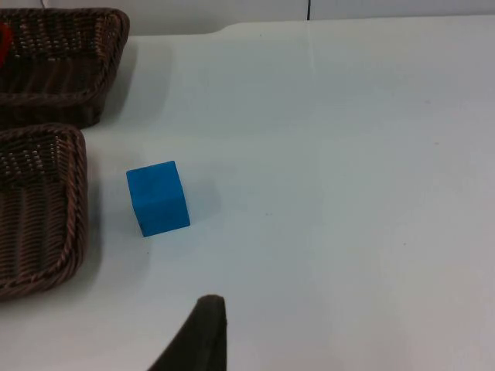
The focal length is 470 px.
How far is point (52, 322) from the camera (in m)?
0.418
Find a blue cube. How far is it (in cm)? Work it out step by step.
Pixel: (155, 187)
Edges: (149, 166), (165, 231)
Apparent size = sqrt((165 - 149)^2 + (231 - 166)^2) = 67 px
Physical size: about 6.7 cm
Depth = focal length * physical size / apparent size = 470 * 6.7 / 67 = 47.0 cm
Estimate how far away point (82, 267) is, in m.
0.453
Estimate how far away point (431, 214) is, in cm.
48.0
